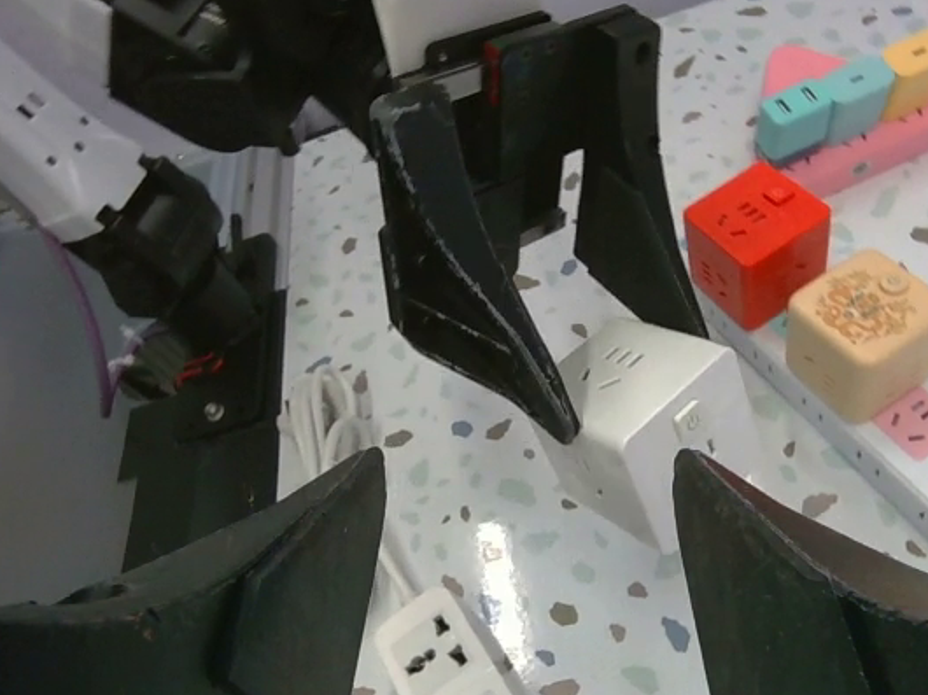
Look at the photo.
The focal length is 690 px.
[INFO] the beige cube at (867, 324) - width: 7.8 cm
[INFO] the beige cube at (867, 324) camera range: 32.1 cm
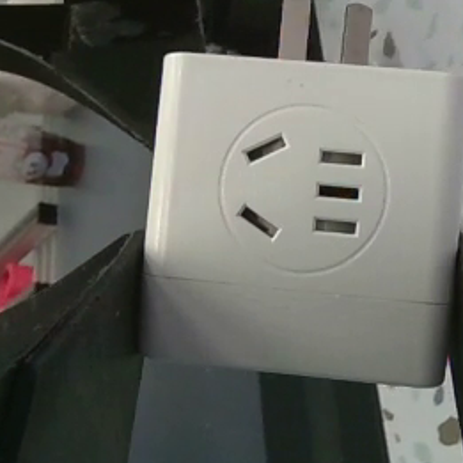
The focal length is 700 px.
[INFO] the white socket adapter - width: 5.8 cm
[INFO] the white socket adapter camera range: 12.8 cm
